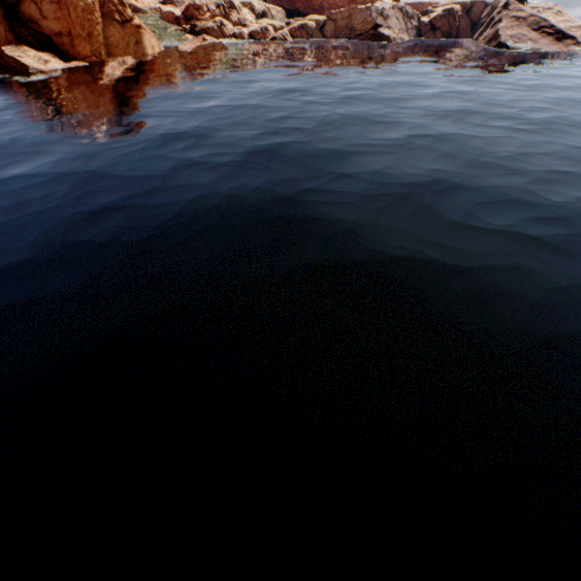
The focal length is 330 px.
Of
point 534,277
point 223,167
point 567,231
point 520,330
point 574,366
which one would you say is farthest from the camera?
point 223,167

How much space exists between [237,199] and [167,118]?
18173 mm

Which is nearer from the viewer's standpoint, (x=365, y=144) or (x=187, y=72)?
(x=365, y=144)

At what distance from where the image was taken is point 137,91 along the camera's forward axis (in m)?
38.1

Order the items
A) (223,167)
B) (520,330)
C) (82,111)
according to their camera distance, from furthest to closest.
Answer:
(82,111) → (223,167) → (520,330)

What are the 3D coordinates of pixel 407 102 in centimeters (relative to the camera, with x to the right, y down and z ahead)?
(1307, -2114, 3587)

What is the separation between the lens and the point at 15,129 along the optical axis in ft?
88.9

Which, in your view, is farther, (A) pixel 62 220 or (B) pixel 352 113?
(B) pixel 352 113

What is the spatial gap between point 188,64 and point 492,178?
53.7m

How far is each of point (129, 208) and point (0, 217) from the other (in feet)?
20.2

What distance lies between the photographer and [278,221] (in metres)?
16.7

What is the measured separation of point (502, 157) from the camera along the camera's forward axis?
2360 centimetres

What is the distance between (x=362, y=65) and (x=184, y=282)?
196 feet

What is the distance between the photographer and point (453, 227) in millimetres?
16406

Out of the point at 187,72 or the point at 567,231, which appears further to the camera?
the point at 187,72

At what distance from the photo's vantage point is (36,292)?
12.6m

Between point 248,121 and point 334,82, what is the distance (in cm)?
2188

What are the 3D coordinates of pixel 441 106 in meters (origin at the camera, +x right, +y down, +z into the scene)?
(16.26, -19.91, 34.51)

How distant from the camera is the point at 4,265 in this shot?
13797 mm

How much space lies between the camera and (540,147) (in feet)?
83.5

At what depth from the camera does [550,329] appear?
1145 centimetres

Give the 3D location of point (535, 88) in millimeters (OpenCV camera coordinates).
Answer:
(32994, -27383, 42831)

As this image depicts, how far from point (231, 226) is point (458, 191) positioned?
13.7 m
